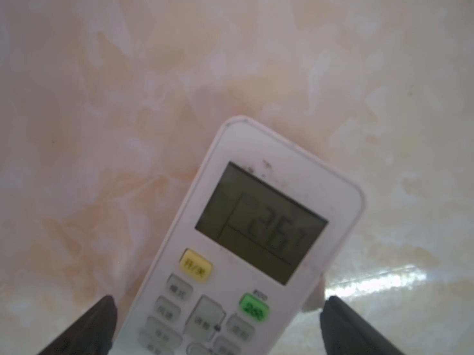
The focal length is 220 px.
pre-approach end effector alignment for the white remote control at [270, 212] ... 1.9 cm to the right; 4.5 cm up
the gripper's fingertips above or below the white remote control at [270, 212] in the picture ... below
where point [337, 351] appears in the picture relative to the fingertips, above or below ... below
